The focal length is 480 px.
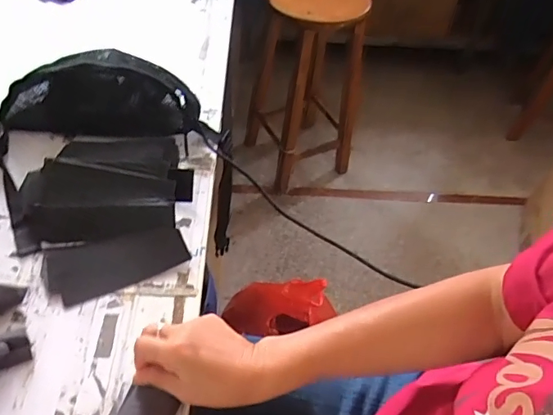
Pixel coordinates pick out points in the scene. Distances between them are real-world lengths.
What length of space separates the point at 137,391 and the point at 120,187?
249 millimetres

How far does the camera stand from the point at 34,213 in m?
0.562

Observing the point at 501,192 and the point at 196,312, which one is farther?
the point at 501,192

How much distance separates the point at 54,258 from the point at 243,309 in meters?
0.702

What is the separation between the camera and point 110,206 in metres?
0.576

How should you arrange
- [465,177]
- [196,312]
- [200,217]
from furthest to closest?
[465,177] → [200,217] → [196,312]

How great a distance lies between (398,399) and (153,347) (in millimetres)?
256

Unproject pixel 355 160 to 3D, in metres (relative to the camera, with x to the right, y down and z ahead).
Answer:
(0.299, -0.175, 1.827)

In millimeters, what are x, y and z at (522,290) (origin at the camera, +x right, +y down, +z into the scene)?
(192, 66, 375)

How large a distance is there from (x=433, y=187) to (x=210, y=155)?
138.2cm

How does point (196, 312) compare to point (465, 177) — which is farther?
point (465, 177)

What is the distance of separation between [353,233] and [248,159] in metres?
0.549

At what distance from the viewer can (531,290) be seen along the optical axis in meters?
0.366

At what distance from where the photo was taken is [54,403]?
0.452 m

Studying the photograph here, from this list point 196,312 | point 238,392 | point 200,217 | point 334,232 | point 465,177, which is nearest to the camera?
point 238,392

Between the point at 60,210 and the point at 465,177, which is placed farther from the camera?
the point at 465,177

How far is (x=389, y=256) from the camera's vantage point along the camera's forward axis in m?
1.745

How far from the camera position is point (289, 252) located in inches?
59.11

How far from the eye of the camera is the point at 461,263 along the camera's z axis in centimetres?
176.2

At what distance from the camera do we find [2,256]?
0.552m

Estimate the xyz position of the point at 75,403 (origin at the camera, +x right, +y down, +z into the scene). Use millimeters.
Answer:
(-196, 192, 451)

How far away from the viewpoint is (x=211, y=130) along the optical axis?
2.354 ft

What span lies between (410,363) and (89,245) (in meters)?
0.384
